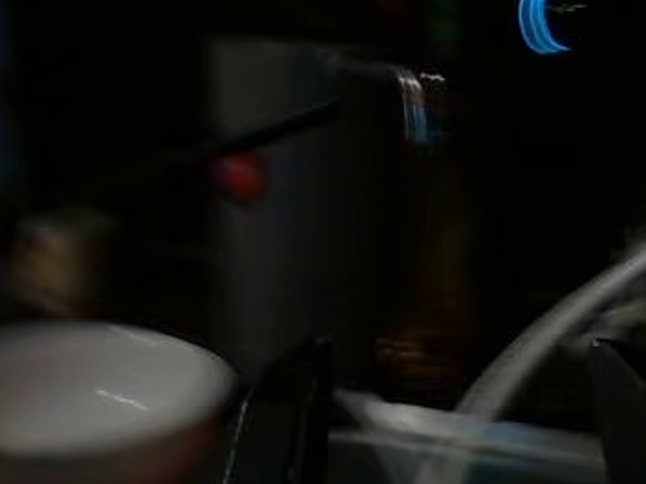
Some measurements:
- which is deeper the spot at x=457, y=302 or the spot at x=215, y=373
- The spot at x=457, y=302.
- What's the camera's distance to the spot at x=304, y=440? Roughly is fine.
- Approximately 83 millimetres.
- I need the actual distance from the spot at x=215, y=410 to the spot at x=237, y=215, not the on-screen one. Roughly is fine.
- Approximately 152 millimetres.
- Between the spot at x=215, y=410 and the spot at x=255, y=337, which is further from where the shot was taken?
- The spot at x=255, y=337.
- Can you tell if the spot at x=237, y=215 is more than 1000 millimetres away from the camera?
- No.
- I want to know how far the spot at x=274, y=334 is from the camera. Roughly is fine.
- Approximately 532 millimetres.
